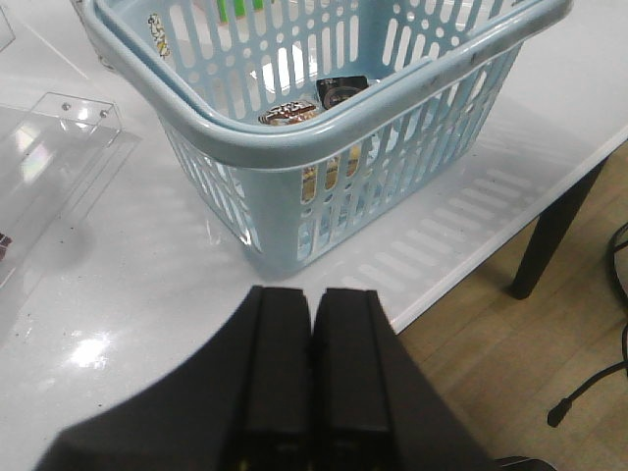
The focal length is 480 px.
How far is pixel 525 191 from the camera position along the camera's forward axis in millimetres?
454

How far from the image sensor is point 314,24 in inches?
19.39

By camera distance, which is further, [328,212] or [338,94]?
[338,94]

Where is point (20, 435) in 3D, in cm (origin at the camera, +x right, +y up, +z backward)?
(-19.8, -14.9, -32.4)

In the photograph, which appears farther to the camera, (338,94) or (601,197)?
(601,197)

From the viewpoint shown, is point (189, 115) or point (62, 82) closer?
point (189, 115)

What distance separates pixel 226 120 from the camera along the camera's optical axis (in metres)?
0.247

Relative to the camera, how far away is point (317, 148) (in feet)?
0.805

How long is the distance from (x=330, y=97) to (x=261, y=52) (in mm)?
82

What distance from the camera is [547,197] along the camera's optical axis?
452 mm

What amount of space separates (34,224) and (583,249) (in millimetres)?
1268

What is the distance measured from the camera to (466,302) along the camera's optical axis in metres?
1.177

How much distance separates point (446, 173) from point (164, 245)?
27.3 cm

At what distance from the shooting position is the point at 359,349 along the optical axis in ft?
0.293

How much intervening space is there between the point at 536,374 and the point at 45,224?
102.5 cm

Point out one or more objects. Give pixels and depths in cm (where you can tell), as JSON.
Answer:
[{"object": "tissue pack", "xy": [340, 90], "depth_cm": 50.2}, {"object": "basket", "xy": [295, 147], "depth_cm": 24.0}, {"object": "bread", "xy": [287, 112], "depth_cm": 43.4}, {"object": "clear plastic stand", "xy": [59, 147]}]

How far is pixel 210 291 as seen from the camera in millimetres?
392

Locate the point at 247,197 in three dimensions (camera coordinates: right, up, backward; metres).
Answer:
(-0.044, 0.010, -0.312)
